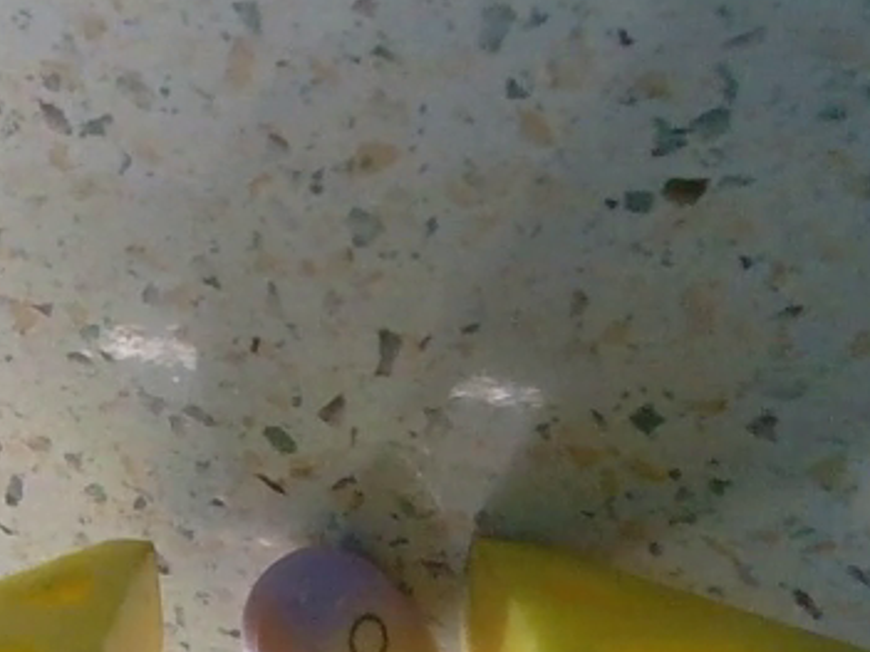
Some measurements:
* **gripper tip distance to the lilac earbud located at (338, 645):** 0.7cm
